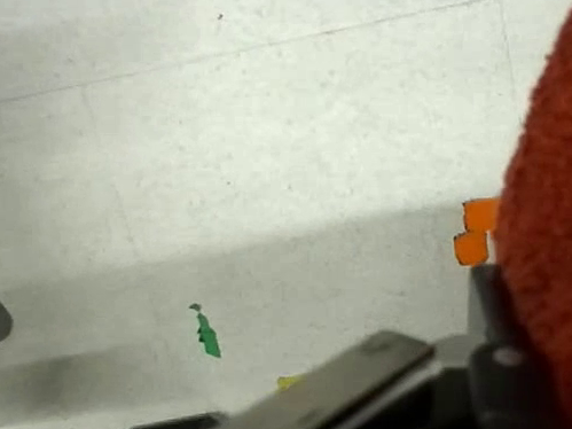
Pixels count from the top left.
Is distance camera to pixel 534,37 smaller than 2 feet? True or false?
Answer:
False.
Which sits closer to the camera, pixel 34,375 or pixel 240,179, in this frame?
Answer:
The closer one is pixel 240,179.
Give me the range from the camera to pixel 457,257.
Answer:
The camera is 4.0 feet from pixel 457,257.
